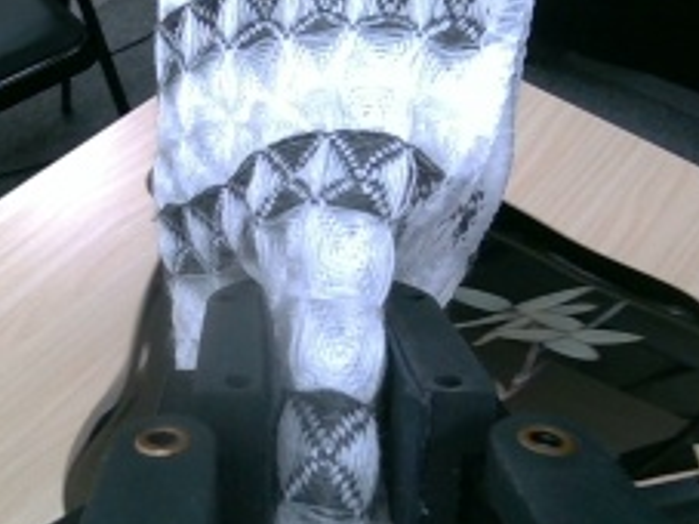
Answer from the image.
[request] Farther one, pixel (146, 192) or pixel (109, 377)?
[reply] Pixel (146, 192) is further.
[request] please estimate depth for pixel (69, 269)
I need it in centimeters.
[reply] About 42.7 cm from the camera.
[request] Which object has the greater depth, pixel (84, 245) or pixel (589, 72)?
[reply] Pixel (589, 72) is further away.
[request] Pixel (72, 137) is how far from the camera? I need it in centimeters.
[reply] The camera is 136.8 cm from pixel (72, 137).
